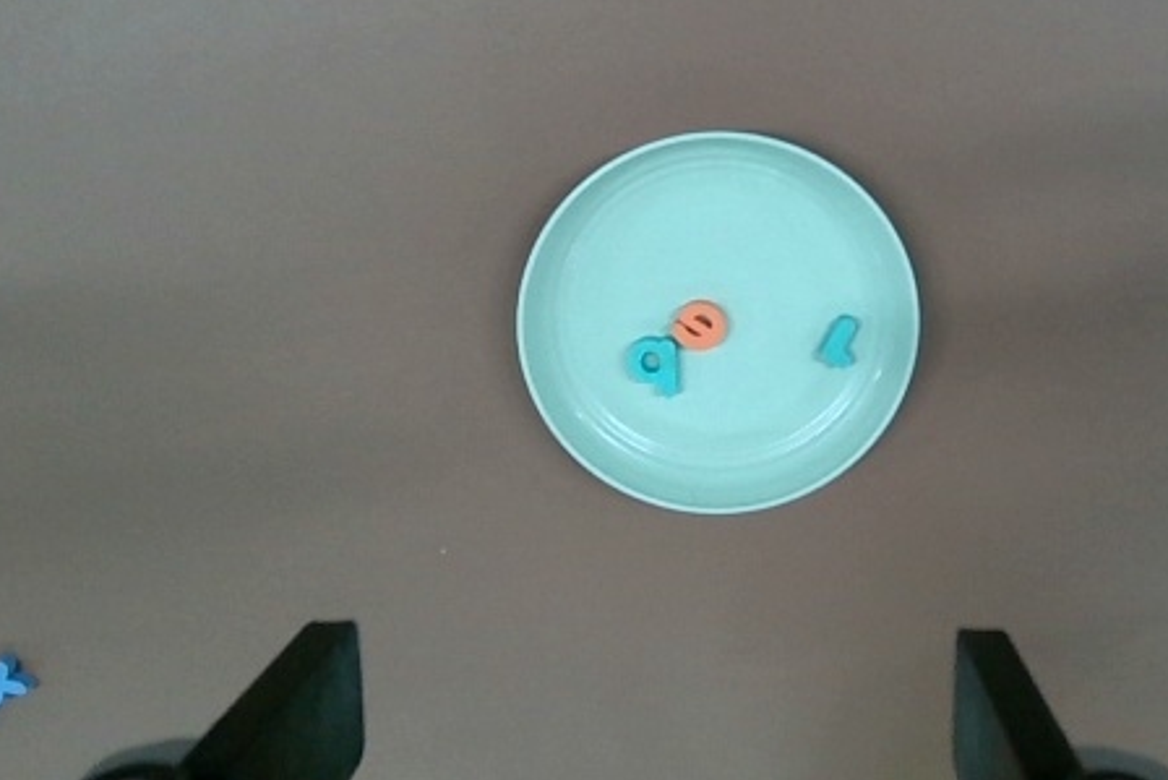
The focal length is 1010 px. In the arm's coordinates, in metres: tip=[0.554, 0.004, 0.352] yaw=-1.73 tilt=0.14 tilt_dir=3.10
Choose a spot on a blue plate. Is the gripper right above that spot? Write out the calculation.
Blue plate: at (736, 220)
Where the gripper would land: (693, 225)
Error right in the picture ~ 0.022 m
Error up in the picture ~ 0.003 m
Picture right, in the arm's axes = (cos(yaw), sin(yaw)) = (cos(-1.73), sin(-1.73)) = (-0.159, -0.987)
Picture up, in the arm's axes = (-sin(yaw), cos(yaw)) = (0.987, -0.159)
Move = error right * picture right + error up * picture up = 0.022 * (-0.159, -0.987) + 0.003 * (0.987, -0.159) = (-0.001, -0.022) m
Goal = tip + move = (0.554, 0.004) + (-0.001, -0.022) = (0.553, -0.018) m
Length of the move = sqrt((-0.001)**2 + (-0.022)**2) = 0.022 m
Lined up (within 0.02 m)? 0.022 >= 0.02, so no
